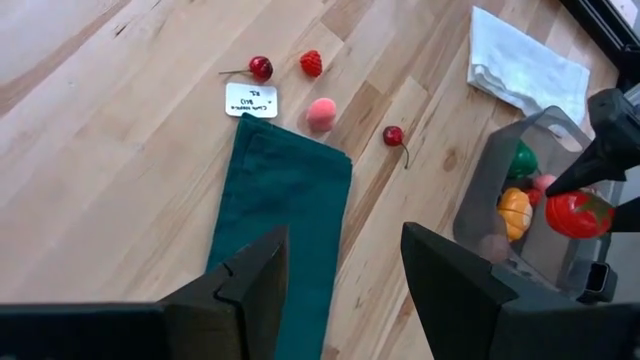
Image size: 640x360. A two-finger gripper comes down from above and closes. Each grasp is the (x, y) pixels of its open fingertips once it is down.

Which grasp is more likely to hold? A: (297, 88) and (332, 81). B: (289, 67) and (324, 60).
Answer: B

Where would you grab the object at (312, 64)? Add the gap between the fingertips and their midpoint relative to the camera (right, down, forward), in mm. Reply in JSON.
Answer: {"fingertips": [[295, 75], [324, 61]], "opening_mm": 41, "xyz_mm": [-13, -125, 352]}

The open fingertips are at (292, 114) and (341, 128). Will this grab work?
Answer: Yes

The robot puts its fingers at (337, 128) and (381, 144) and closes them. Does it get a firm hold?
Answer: No

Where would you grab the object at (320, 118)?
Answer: [[288, 116], [342, 113]]

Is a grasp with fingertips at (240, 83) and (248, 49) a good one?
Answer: No

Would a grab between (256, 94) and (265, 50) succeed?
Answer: Yes

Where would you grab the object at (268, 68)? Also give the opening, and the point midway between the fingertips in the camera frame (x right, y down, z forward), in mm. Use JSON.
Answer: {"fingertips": [[238, 60], [278, 82]], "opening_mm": 45, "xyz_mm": [-64, -113, 328]}

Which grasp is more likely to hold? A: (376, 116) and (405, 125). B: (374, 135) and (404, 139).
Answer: B

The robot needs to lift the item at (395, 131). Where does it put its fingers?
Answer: [[388, 123], [388, 151]]

